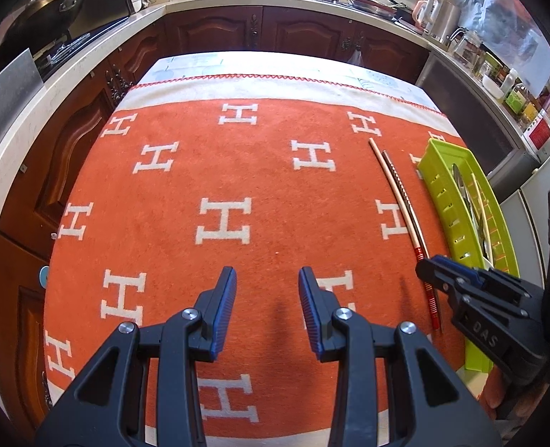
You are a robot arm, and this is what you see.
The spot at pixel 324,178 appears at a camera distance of 217 millimeters.
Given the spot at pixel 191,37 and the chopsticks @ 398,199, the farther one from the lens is the spot at pixel 191,37.
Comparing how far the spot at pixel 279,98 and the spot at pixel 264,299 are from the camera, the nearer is the spot at pixel 264,299.
